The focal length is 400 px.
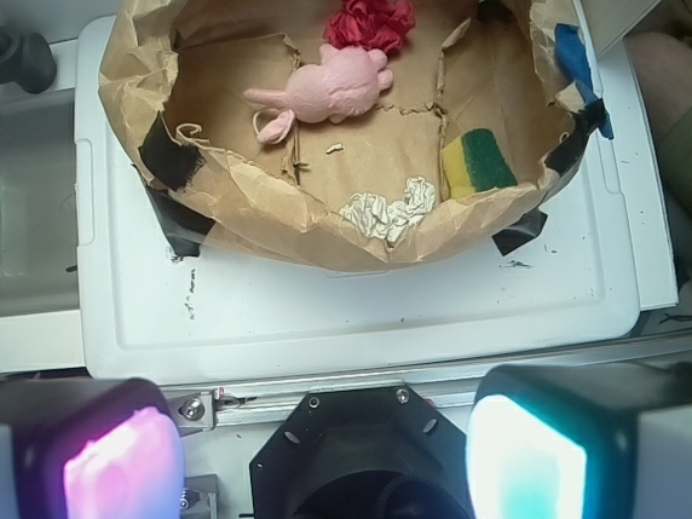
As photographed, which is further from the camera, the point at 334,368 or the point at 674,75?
the point at 674,75

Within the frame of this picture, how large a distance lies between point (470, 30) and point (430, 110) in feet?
0.23

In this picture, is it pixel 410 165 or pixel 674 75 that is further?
pixel 674 75

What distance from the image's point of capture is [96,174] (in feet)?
0.94

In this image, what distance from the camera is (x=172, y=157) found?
16.7 centimetres

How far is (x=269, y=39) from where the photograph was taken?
286mm

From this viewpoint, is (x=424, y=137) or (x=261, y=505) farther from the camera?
(x=424, y=137)

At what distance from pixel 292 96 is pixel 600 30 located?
0.25 meters

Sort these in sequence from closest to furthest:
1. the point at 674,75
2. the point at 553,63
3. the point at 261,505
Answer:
the point at 553,63 < the point at 261,505 < the point at 674,75

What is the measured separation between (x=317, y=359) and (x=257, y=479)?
8.8 centimetres

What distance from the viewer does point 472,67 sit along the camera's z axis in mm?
301

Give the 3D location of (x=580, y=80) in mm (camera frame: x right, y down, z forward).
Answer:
(114, -87, 194)

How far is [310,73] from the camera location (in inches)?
10.24

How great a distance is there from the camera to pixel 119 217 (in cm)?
28.3

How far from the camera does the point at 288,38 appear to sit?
0.28 metres

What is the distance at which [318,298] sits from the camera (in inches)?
11.25

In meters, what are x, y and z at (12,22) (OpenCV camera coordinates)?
(-0.269, -0.195, 0.276)

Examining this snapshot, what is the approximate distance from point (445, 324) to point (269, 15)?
267 mm

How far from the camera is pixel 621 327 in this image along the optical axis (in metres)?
0.30

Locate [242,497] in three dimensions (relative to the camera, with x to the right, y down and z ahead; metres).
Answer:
(-0.073, 0.171, 0.272)

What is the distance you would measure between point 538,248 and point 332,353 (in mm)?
169

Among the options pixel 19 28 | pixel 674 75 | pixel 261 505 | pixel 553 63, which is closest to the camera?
pixel 553 63

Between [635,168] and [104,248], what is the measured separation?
1.351ft
